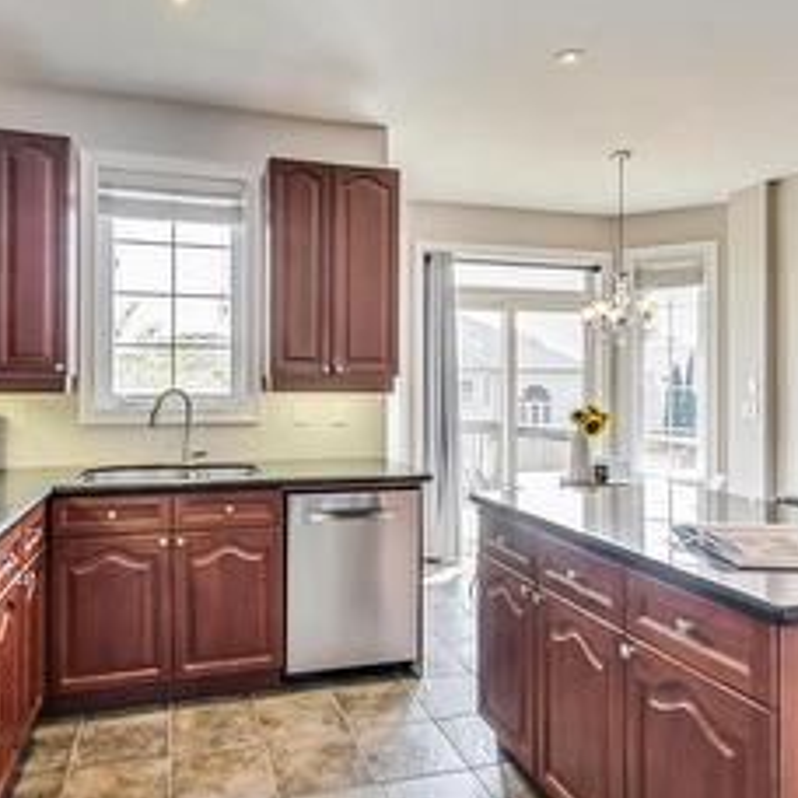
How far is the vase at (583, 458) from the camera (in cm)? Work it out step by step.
Opposite edges: (579, 431), (579, 485)
Physical span ≈ 22.1 cm
Apparent span = 485 - 431 = 54 px
Focal length ≈ 760 px
Depth = focal length · physical span / apparent span = 760 · 22.1 / 54 = 311.0 cm
